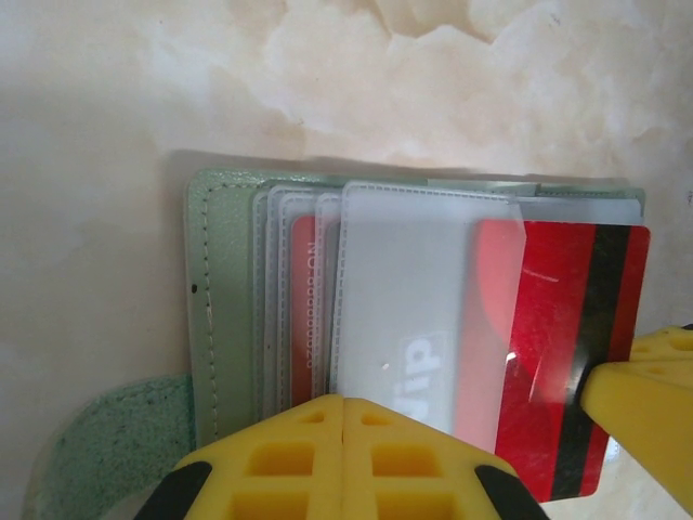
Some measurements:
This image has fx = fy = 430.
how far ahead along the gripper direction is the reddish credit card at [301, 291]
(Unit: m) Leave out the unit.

0.008

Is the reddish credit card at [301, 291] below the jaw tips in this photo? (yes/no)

no

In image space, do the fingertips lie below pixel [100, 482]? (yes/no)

no

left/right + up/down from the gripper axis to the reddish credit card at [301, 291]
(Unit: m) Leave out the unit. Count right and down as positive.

[-0.009, -0.028]

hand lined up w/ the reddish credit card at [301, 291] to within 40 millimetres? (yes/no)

yes

